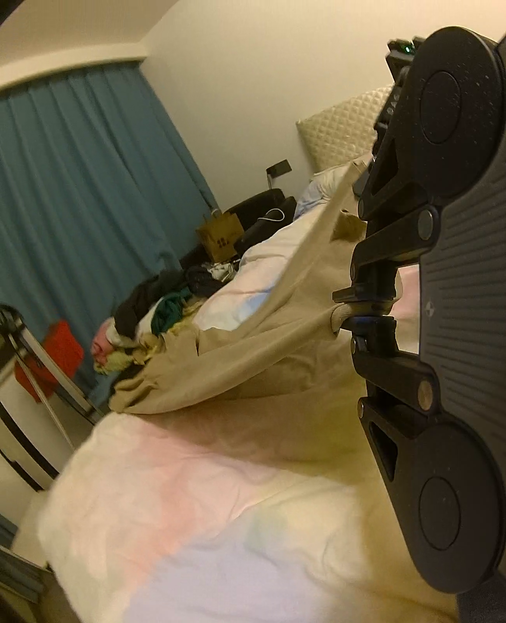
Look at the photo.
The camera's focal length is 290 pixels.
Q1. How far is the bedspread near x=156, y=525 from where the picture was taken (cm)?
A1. Depth: 27 cm.

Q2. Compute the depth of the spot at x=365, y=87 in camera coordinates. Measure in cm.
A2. The spot at x=365, y=87 sits about 121 cm away.

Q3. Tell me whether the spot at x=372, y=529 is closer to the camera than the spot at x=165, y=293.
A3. Yes

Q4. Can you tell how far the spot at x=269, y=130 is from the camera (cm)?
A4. It's about 161 cm away.

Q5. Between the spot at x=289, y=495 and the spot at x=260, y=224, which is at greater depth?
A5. The spot at x=260, y=224 sits farther back.

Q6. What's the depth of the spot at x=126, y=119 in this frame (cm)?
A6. Close to 150 cm.

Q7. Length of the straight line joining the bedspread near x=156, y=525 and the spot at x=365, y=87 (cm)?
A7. Approximately 193 cm.

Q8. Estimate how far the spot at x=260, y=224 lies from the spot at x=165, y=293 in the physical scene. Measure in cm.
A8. It's about 60 cm.

